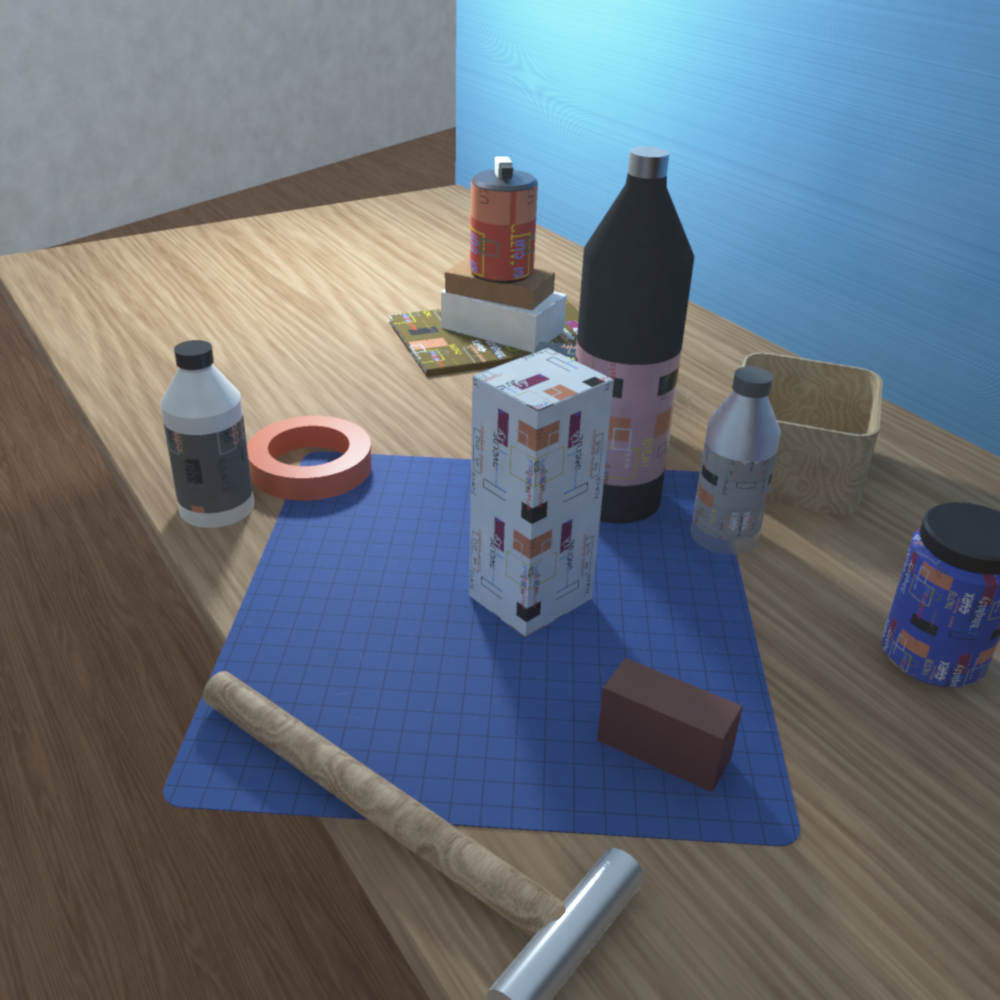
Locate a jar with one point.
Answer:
(948, 597)

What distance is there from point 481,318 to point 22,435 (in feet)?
4.676

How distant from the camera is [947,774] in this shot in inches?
26.36

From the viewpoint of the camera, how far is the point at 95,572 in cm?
180.0

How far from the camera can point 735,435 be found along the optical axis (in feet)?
2.654

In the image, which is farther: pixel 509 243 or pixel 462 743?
pixel 509 243

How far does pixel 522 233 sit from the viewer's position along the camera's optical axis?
1.125 metres

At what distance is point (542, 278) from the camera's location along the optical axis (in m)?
1.170

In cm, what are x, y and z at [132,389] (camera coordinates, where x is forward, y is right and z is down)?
(108.8, -39.4, -11.8)

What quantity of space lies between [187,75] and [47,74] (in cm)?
50.7

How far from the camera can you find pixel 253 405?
1066 mm

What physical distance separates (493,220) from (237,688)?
63.4 centimetres

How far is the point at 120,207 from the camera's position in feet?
10.851

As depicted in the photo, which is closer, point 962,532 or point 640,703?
point 640,703

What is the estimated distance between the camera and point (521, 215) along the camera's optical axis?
1113 mm

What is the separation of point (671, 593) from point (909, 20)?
0.610 meters

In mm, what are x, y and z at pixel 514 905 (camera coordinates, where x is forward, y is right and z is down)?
(554, 8, 221)

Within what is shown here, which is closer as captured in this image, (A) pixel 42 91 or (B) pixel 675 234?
(B) pixel 675 234
